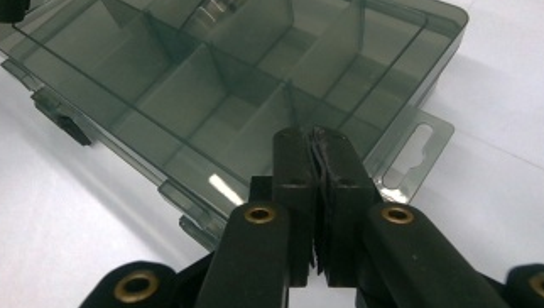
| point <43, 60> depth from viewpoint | 18.1 cm |
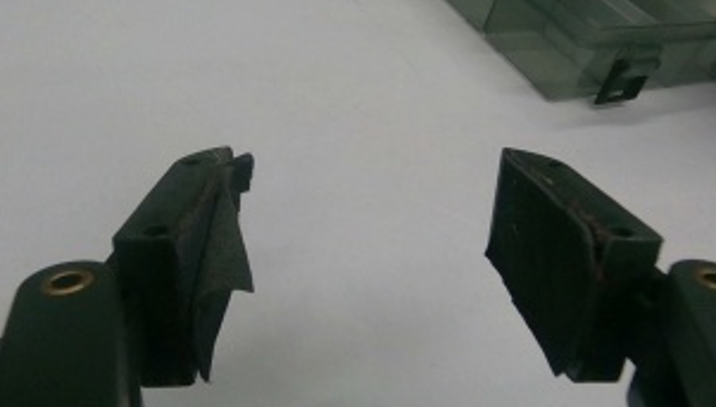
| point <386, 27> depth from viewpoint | 28.5 cm |
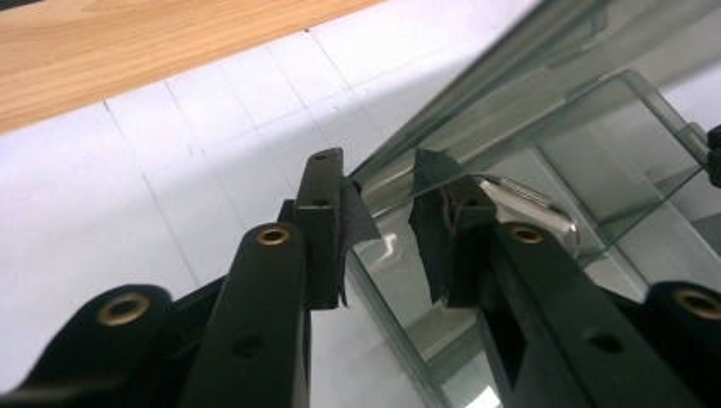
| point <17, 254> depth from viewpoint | 16.1 cm |
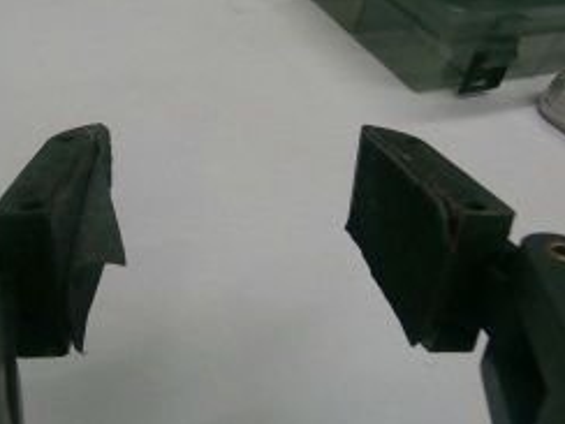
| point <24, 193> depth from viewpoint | 7.5 cm |
